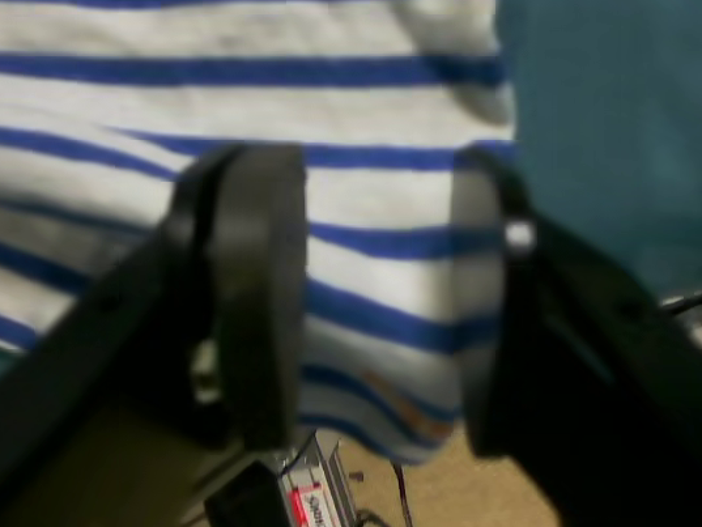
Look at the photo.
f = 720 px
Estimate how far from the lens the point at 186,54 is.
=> 15.5 cm
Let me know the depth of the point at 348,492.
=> 93.9 cm
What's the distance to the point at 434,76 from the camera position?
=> 13.9 cm
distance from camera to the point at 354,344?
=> 14.2 cm
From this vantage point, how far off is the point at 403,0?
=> 13.8 cm
